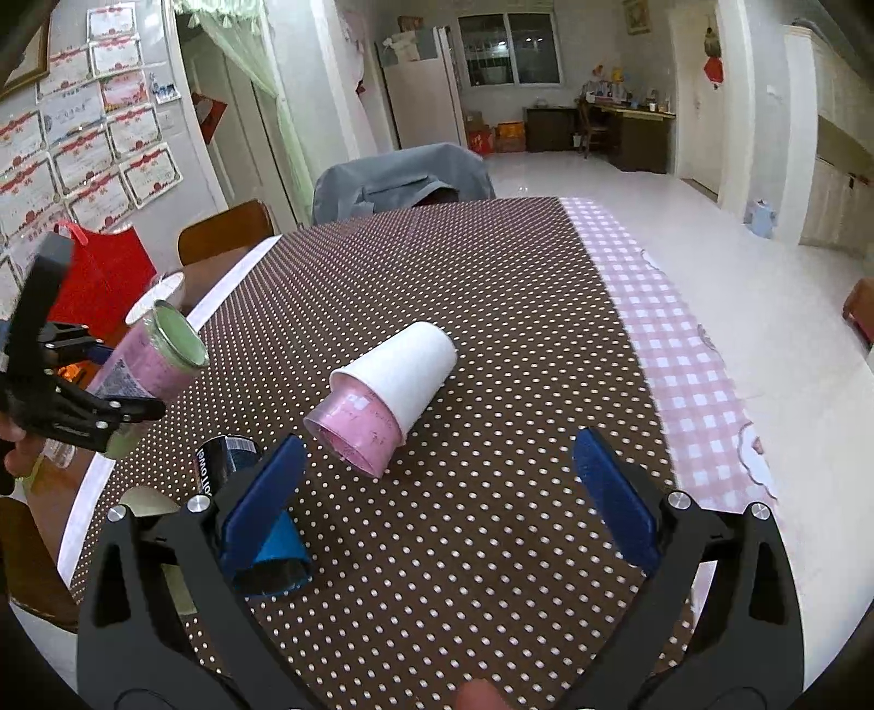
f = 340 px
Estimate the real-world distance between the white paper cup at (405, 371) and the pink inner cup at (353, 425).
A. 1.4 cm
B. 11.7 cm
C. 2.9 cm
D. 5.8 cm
D. 5.8 cm
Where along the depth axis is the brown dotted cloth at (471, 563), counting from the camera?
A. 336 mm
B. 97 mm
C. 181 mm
C. 181 mm
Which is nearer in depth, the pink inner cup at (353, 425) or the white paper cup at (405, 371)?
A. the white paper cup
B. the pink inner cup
B. the pink inner cup
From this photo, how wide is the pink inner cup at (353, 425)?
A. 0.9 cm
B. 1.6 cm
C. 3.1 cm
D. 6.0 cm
D. 6.0 cm
